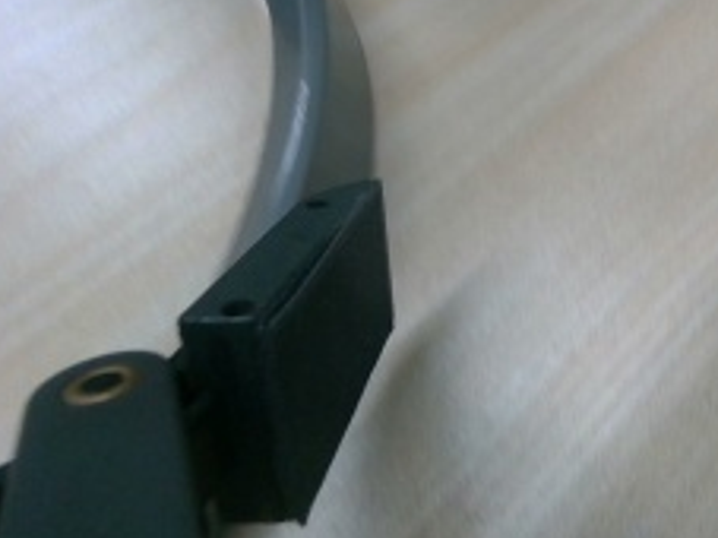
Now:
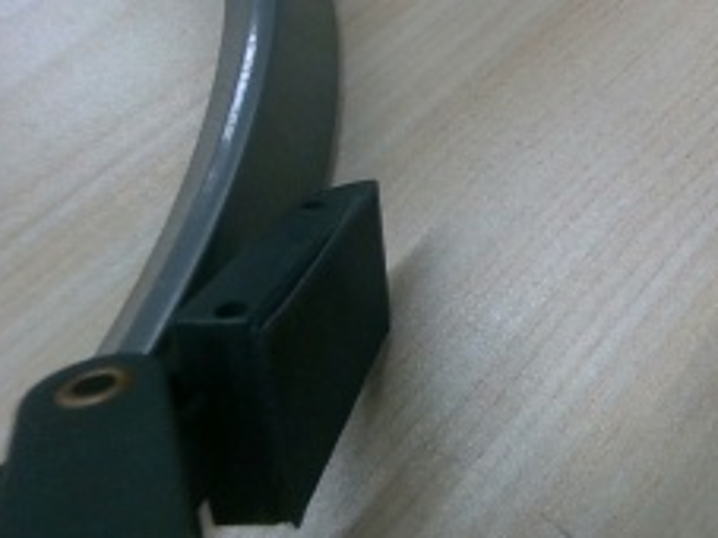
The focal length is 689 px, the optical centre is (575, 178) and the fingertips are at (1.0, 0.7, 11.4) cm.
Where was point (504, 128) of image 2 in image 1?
[527, 198]
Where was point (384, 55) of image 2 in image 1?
[414, 128]
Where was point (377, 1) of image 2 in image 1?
[409, 78]
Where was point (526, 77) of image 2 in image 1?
[548, 151]
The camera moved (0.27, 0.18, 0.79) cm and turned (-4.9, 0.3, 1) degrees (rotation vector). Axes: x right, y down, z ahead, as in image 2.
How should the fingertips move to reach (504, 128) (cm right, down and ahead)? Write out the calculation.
In image 1: (527, 198)
Lens distortion: small
Without the rotation = (527, 198) rotated by (4.9, -0.3, -1) degrees = (523, 140)
Shift in x = 523 − 504 = 19 px
Pixels from centre = 523 − 575 = -52 px
Depth = (focal length × move right − pixels from centre × move ahead) ÷ shift = (689 × 0.27 − (-52) × 0.79) ÷ 19 = (186.03 − (-41.08)) ÷ 19 = 227.11 ÷ 19 = 12.0 cm
Right of the camera = (x − centre x) × depth ÷ focal length = (504 − 575) × 12.0 ÷ 689 = -1.2 cm
Down from the camera = (y − centre y) × depth ÷ focal length = (128 − 178) × 12.0 ÷ 689 = -0.9 cm
From the fingertips = (right, down, depth) − fingertips = (-1.2, -0.9, 12.0) − (1.0, 0.7, 11.4) = (-2.2, -1.6, 0.6) cm
Between the fingers? maybe
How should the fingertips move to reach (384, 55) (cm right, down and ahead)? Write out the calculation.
In image 1: (414, 128)
Lens distortion: small
Without the rotation = (414, 128) rotated by (4.9, -0.3, -1) degrees = (407, 71)
Shift in x = 407 − 384 = 23 px
Pixels from centre = 407 − 575 = -168 px
Depth = (focal length × move right − pixels from centre × move ahead) ÷ shift = (689 × 0.27 − (-168) × 0.79) ÷ 23 = (186.03 − (-132.72)) ÷ 23 = 318.75 ÷ 23 = 13.9 cm
Right of the camera = (x − centre x) × depth ÷ focal length = (384 − 575) × 13.9 ÷ 689 = -3.9 cm
Down from the camera = (y − centre y) × depth ÷ focal length = (55 − 178) × 13.9 ÷ 689 = -2.5 cm
From the fingertips = (right, down, depth) − fingertips = (-3.9, -2.5, 13.9) − (1.0, 0.7, 11.4) = (-4.9, -3.2, 2.5) cm
Between the fingers? no
